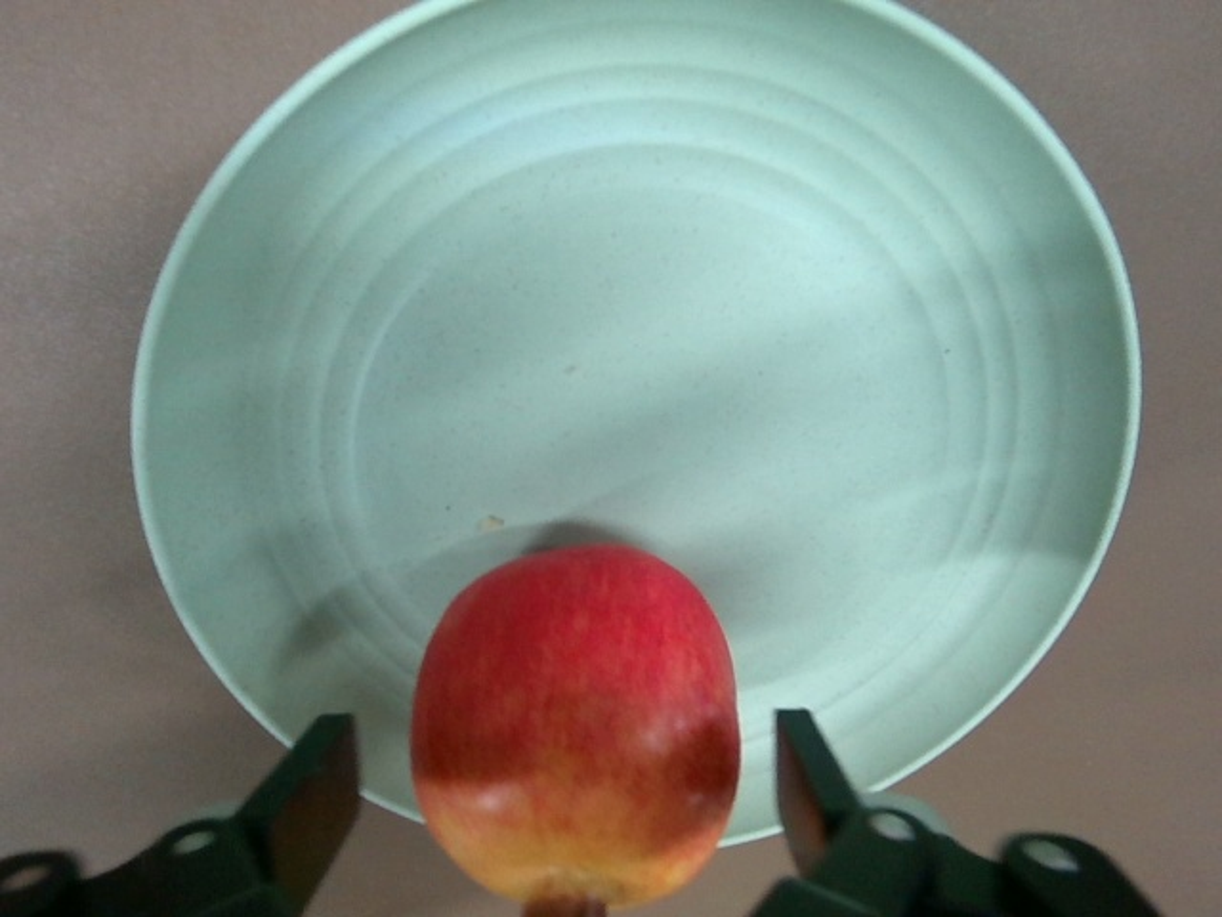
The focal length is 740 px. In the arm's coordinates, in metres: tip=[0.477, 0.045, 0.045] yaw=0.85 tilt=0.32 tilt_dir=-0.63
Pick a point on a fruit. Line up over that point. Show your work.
Fruit: at (575, 715)
Where the gripper would land: (567, 730)
Error right in the image: about 0.003 m
Error up in the image: about 0.017 m
Image right, in the arm's axes = (cos(yaw), sin(yaw)) = (cos(0.85), sin(0.85)) = (0.660, 0.751)
Image up, in the arm's axes = (-sin(yaw), cos(yaw)) = (-0.751, 0.660)
Move = error right * image right + error up * image up = 0.003 * (0.660, 0.751) + 0.017 * (-0.751, 0.660) = (-0.011, 0.013) m
Target = tip + move = (0.477, 0.045) + (-0.011, 0.013) = (0.466, 0.058) m
Distance to move = sqrt((-0.011)^2 + 0.013^2) = 0.017 m
Already lined up (within 0.02 m)? 0.017 < 0.02, so yes
